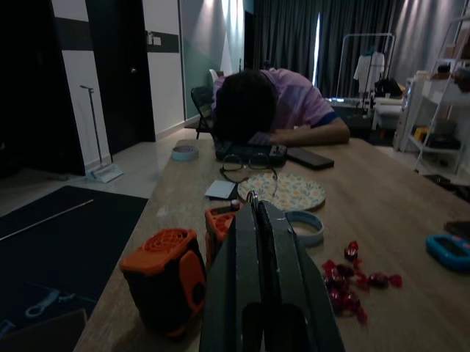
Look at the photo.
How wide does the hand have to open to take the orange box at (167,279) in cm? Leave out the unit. 8.4
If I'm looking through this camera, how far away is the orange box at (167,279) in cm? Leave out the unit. 31.0
